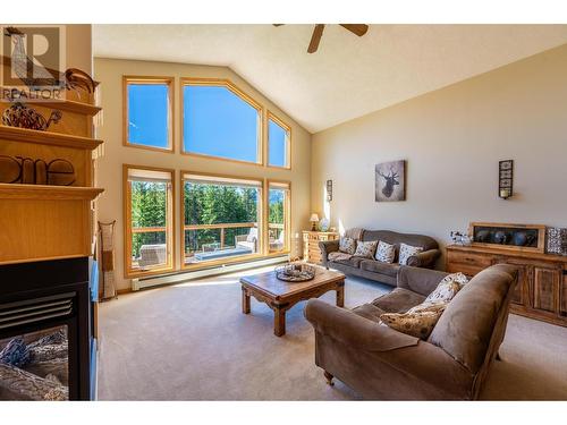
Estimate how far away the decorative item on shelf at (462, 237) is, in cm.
378.3
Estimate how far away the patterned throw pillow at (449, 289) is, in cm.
193.1
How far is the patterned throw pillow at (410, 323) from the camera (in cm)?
147.9
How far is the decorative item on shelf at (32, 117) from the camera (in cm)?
123.7
